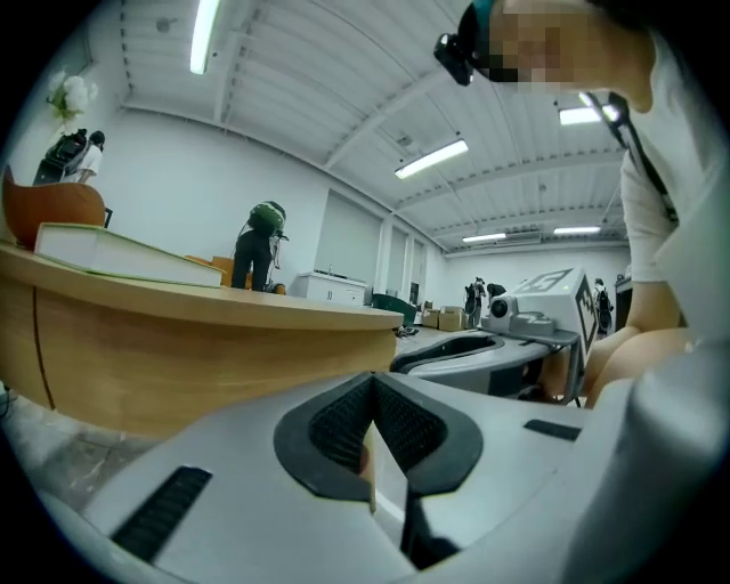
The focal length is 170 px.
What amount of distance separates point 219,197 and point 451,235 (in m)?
5.10

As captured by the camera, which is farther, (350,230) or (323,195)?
(350,230)

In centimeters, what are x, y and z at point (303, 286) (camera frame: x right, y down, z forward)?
(-86.6, -4.3, 221.2)

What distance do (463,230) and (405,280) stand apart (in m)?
2.06

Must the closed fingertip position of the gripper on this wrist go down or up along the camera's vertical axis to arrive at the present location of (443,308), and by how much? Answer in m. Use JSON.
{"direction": "down", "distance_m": 0.440}

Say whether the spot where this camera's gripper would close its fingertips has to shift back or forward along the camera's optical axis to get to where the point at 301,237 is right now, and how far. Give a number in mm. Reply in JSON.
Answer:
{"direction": "forward", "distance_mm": 2429}

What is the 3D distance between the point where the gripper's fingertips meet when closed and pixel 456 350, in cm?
9.2

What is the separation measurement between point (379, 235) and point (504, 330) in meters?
3.98

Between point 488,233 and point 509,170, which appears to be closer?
point 509,170

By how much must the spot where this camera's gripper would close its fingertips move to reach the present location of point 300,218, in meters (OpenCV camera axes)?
(-1.093, -1.195, 2.403)

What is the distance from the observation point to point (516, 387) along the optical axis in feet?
0.28

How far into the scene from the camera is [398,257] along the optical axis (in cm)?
438.3

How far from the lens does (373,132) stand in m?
1.94

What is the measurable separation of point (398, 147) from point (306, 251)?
216.7 cm

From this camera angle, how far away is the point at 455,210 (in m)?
3.55

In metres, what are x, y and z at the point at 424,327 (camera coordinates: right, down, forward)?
(1.434, 0.972, 4.228)

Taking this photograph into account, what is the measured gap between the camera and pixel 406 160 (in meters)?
2.35

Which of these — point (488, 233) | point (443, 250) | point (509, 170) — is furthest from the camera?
point (443, 250)

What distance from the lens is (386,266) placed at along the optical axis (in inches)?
151.97

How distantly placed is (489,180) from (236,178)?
12.768 feet

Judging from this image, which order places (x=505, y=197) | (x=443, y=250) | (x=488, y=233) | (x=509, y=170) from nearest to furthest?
(x=509, y=170)
(x=505, y=197)
(x=488, y=233)
(x=443, y=250)

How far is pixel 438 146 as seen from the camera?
6.546 ft

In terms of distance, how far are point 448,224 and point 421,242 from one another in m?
0.96

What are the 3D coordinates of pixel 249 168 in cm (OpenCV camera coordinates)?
(-175.9, -179.7, 190.9)

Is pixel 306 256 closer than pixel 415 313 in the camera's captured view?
Yes

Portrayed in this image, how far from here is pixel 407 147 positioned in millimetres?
2046

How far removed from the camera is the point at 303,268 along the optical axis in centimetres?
256.2
